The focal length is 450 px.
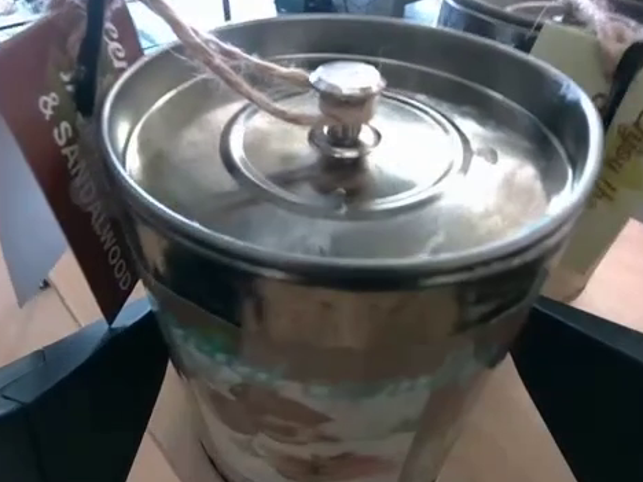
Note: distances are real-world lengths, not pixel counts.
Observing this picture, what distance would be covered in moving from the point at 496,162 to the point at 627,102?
43 millimetres

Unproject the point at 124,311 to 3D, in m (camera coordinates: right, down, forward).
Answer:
(-0.041, 0.014, 0.091)

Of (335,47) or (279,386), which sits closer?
(279,386)

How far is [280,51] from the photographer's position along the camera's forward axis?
0.100 meters

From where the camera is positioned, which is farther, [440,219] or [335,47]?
[335,47]

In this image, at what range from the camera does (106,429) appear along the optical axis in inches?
2.95

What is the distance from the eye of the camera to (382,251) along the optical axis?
0.058 m

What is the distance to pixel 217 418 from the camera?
0.086m

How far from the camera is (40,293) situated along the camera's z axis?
0.334 metres

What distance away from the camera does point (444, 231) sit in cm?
6.1

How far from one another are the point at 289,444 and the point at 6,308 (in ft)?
1.092

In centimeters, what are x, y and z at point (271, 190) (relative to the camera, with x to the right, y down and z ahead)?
(-0.8, -0.8, 6.7)

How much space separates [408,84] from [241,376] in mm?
68

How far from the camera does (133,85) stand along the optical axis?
0.075m

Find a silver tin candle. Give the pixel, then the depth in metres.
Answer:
[342,199], 0.066 metres

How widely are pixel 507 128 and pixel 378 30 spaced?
0.123 feet

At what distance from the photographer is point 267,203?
64 mm

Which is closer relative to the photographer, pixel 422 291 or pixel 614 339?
pixel 422 291
